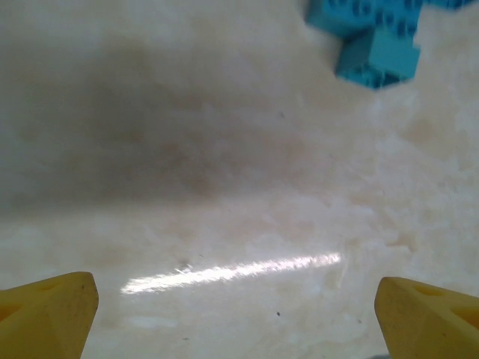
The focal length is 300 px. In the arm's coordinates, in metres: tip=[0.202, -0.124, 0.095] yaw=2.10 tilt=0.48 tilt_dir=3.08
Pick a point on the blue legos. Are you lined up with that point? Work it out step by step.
Blue legos: at (374, 39)
Going straight down, the gripper lands at: (197, 231)
Offset right in the picture ≈ 0.090 m
Offset up in the picture ≈ 0.108 m
Picture right, in the arm's axes = (cos(yaw), sin(yaw)) = (cos(2.10), sin(2.10)) = (-0.505, 0.863)
Picture up, in the arm's axes = (-sin(yaw), cos(yaw)) = (-0.863, -0.505)
Move = offset right × picture right + offset up × picture up = 0.090 × (-0.505, 0.863) + 0.108 × (-0.863, -0.505) = (-0.139, 0.023) m
Goal = tip + move = (0.202, -0.124) + (-0.139, 0.023) = (0.063, -0.101) m
Distance to move = √((-0.139)² + 0.023²) = 0.141 m
Lined up (within 0.02 m)? 0.141 ≥ 0.02, so no
